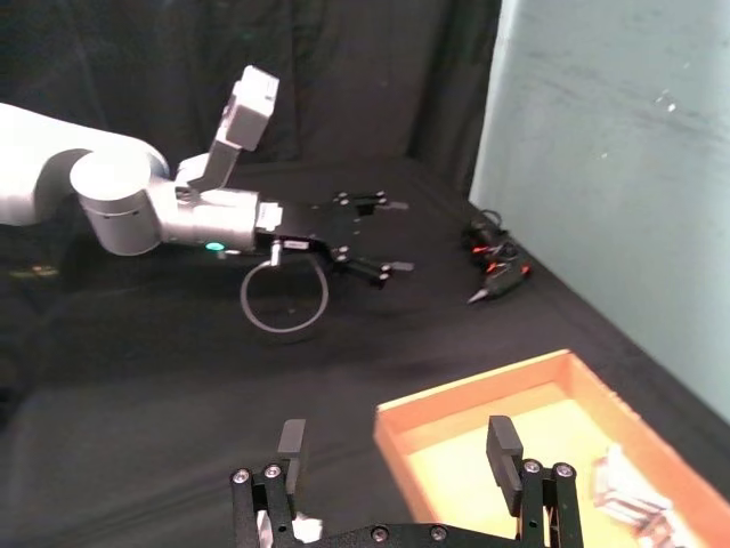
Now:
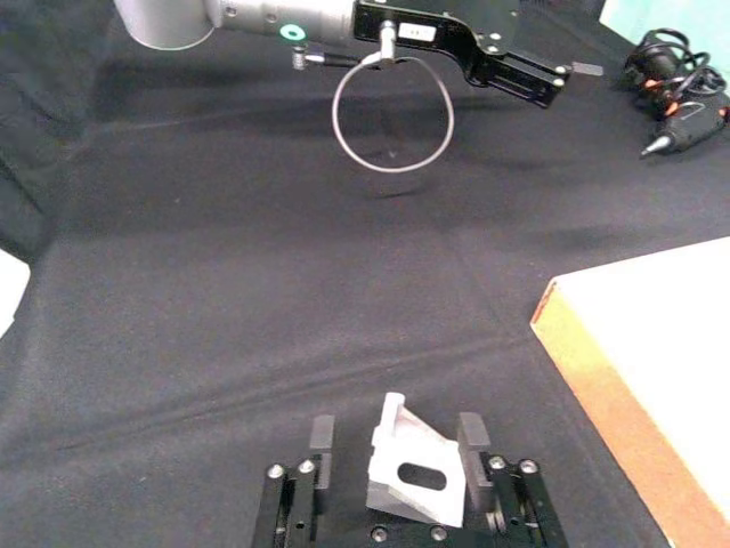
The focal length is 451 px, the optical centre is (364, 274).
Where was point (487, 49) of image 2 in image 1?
[337, 258]
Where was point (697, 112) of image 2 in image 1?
[505, 271]
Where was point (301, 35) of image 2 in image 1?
[221, 248]
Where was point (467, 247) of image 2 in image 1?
[338, 380]
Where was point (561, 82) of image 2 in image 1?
[386, 276]
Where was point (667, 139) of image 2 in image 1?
[485, 291]
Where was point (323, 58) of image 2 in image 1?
[237, 252]
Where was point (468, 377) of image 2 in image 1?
[328, 476]
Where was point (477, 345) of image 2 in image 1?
[336, 453]
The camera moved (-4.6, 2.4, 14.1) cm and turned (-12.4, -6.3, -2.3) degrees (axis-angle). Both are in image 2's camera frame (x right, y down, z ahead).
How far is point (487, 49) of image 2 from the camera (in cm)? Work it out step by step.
Same point in image 1: (337, 258)
Lens distortion: small
With the camera's turn undone = (337, 258) rotated by (12.4, 6.3, 2.3) degrees = (389, 158)
Shift in y = 158 - 49 = 109 px
Pixels from centre = 158 - 274 = -116 px
Depth = (focal length * move down - pixels from centre * move ahead) / shift = (451 * 2.4 - (-116) * 14.1) / 109 = (1082.4 - (-1635.6)) / 109 = 2718 / 109 = 24.9 cm
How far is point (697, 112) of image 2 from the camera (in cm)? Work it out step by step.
Same point in image 1: (505, 271)
Lens distortion: small
With the camera's turn undone = (505, 271) rotated by (12.4, 6.3, 2.3) degrees = (568, 177)
Shift in x = 568 - 697 = -129 px
Pixels from centre = 568 - 364 = 204 px
Depth = (focal length * move right - pixels from centre * move ahead) / shift = (451 * (-4.6) - 204 * 14.1) / (-129) = (-2074.6 - 2876.4) / (-129) = -4951 / (-129) = 38.4 cm
